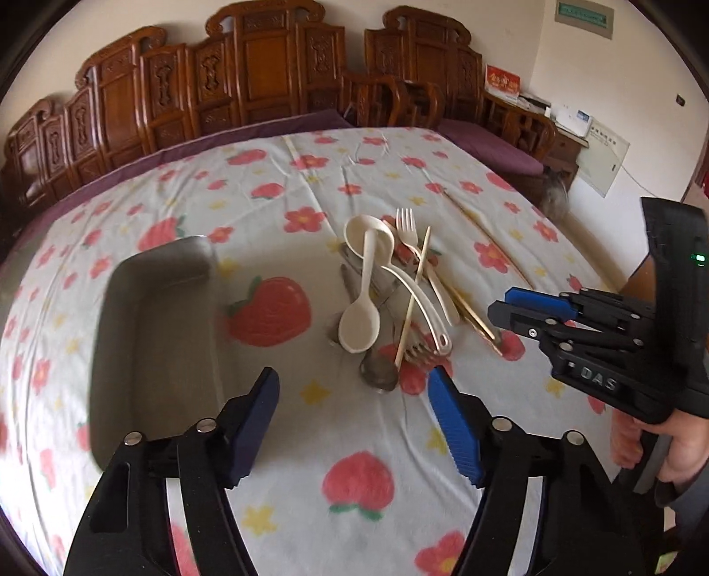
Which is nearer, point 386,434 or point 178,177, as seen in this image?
point 386,434

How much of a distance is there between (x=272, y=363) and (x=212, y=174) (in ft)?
1.28

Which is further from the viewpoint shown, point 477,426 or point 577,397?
point 577,397

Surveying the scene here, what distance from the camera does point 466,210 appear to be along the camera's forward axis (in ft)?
1.22

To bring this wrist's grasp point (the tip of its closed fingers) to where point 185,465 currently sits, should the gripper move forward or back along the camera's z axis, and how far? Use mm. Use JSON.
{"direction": "back", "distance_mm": 77}

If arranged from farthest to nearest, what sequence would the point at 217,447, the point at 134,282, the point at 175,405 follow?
1. the point at 134,282
2. the point at 175,405
3. the point at 217,447

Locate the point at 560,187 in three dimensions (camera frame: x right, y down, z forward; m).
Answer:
(1.285, -0.712, 1.221)

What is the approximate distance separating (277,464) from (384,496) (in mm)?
79

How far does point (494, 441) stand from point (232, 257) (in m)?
0.29

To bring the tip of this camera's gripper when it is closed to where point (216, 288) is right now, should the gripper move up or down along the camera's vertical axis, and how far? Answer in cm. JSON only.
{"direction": "up", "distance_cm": 4.6}

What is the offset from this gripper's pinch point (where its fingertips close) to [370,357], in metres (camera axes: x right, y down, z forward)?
(0.013, 0.011, 0.088)

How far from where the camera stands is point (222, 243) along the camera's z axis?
295 millimetres

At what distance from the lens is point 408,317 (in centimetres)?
23.9

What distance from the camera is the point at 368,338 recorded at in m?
0.22

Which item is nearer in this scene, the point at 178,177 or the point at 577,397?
the point at 577,397

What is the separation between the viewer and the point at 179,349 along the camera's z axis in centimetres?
20.8

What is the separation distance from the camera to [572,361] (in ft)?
0.33

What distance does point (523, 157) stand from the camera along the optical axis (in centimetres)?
87.2

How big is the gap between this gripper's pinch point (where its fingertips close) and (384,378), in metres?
0.09

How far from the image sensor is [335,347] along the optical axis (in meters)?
0.23

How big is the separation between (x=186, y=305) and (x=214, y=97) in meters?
1.11

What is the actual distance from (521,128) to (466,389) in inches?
54.25

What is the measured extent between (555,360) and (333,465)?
15.6cm

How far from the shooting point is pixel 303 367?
0.695 feet

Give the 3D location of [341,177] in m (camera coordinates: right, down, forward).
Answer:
(-0.020, -0.195, 0.398)

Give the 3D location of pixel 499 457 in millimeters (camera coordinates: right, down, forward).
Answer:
(42, 44, 60)

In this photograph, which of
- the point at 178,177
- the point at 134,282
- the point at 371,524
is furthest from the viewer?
the point at 178,177
